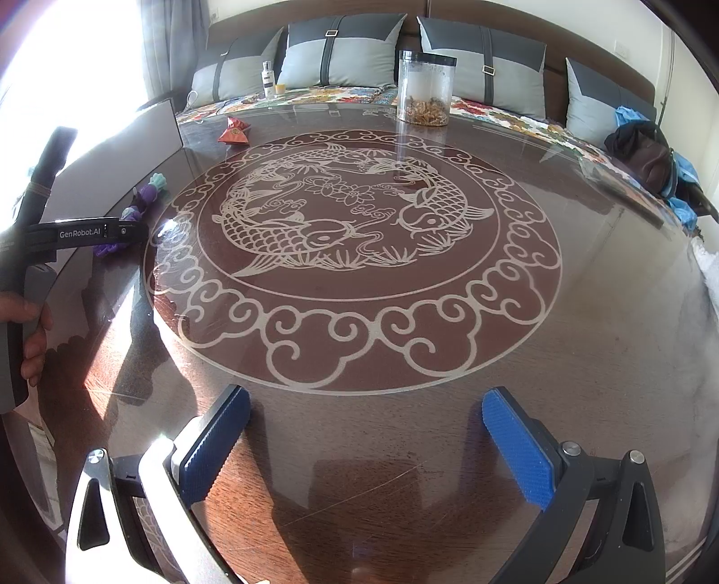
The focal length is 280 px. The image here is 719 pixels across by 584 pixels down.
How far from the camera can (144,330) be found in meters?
0.133

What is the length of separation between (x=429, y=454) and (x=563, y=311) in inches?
4.78

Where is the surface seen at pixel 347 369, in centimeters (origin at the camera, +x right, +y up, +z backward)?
(-0.8, -2.8, -12.3)

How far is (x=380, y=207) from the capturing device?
7.75 inches

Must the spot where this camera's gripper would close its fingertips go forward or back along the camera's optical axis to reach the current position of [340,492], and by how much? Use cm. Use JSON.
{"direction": "back", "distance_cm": 3.8}

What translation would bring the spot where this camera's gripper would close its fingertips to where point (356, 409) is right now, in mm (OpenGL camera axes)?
(-4, -6, 17)

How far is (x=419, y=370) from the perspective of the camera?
0.401 ft

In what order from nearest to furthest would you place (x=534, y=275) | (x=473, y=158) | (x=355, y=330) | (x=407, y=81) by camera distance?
(x=355, y=330), (x=534, y=275), (x=473, y=158), (x=407, y=81)

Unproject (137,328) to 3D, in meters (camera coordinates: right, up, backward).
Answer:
(-0.146, -0.013, -0.134)

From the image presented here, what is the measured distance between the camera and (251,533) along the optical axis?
0.077 metres

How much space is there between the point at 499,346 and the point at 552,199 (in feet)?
0.680

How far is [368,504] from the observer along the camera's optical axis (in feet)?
0.289

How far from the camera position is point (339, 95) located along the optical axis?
751 mm

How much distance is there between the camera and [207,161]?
0.281 metres

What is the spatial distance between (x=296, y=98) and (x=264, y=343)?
103.2cm

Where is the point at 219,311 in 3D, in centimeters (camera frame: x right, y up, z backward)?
(-8.2, -0.2, -14.1)

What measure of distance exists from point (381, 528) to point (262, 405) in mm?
73

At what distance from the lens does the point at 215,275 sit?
158 mm

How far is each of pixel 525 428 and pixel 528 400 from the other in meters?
0.044

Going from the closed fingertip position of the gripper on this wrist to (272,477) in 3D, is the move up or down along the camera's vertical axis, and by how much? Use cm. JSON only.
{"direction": "down", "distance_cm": 3.3}

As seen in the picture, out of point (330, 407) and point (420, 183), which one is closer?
point (330, 407)

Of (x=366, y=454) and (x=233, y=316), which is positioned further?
(x=233, y=316)

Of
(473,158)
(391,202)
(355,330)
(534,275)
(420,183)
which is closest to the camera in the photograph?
(355,330)

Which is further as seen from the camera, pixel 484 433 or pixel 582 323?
pixel 582 323

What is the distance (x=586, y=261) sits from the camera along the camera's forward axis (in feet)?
0.558

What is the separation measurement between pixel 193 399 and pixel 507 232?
0.229 metres

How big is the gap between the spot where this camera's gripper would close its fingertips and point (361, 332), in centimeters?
2.6
